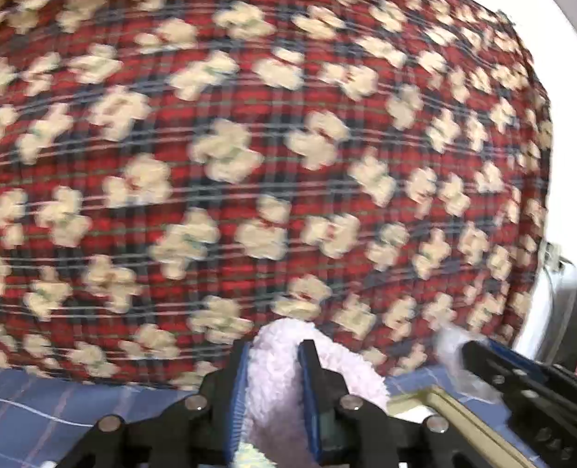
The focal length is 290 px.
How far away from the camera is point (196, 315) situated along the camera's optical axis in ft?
1.070

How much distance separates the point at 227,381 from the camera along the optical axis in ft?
0.276

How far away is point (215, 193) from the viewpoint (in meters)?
0.306

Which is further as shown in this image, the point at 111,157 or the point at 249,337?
the point at 249,337

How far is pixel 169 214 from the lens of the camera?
0.964ft

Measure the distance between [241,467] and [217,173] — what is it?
0.978 ft

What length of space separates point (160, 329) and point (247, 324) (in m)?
0.113

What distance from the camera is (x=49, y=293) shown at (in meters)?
0.261

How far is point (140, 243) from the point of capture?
0.948ft

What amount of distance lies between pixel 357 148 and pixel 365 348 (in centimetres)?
30.8

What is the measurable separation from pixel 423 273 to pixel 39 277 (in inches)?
22.39

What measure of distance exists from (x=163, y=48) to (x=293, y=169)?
0.238 m

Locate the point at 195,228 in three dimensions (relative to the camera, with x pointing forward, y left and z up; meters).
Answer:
(0.306, 0.103, 0.008)

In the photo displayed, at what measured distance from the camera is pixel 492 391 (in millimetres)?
112

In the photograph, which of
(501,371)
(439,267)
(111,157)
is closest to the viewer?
(501,371)

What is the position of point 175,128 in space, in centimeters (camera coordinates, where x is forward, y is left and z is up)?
(28.4, 12.2, 12.1)

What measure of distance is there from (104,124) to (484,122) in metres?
0.621

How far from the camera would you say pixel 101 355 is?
29.7 cm

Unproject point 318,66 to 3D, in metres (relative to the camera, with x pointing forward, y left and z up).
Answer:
(0.324, -0.041, 0.222)

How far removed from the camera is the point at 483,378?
0.384 ft

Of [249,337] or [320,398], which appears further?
[249,337]

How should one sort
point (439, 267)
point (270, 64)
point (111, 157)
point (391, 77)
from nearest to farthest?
point (111, 157) → point (270, 64) → point (391, 77) → point (439, 267)

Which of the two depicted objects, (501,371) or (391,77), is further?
(391,77)
